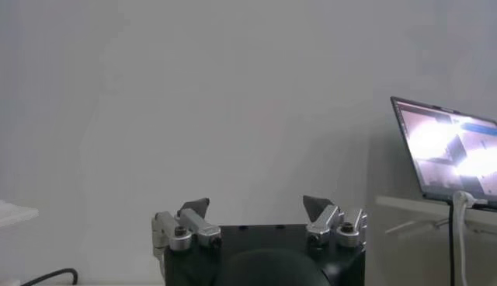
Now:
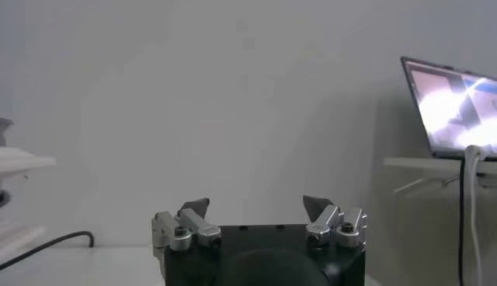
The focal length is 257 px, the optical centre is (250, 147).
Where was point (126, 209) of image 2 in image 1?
[114, 245]
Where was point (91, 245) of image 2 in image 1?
[74, 283]
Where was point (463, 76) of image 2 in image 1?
[451, 116]
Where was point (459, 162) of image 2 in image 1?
[448, 207]
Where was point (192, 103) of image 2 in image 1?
[186, 138]
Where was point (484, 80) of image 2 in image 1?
[469, 120]
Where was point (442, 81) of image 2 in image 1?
[431, 120]
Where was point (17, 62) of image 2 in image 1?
[17, 97]
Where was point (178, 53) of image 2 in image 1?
[175, 90]
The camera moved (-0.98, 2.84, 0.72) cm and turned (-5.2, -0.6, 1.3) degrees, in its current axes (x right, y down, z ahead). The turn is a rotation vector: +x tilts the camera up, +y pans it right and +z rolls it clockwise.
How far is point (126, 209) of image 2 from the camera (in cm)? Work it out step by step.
In image 1: (114, 245)
Lens distortion: small
Corrected for the turn = (114, 245) rotated by (5.2, 0.6, -1.3) degrees = (123, 222)
Shift in y = 222 − 209 = 13 px
Pixels from centre = 222 − 147 = 75 px
Depth = (focal length × move down − pixels from centre × move ahead) / shift = (257 × 2.84 − 75 × 0.72) / 13 = (729.88 − 54) / 13 = 675.88 / 13 = 52.0 cm
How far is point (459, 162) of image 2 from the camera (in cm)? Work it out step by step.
In image 1: (448, 207)
Lens distortion: small
Corrected for the turn = (448, 207) rotated by (5.2, 0.6, -1.3) degrees = (450, 179)
Shift in y = 179 − 162 = 17 px
Pixels from centre = 179 − 147 = 32 px
Depth = (focal length × move down − pixels from centre × move ahead) / shift = (257 × 2.84 − 32 × 0.72) / 17 = (729.88 − 23.04) / 17 = 706.84 / 17 = 41.6 cm
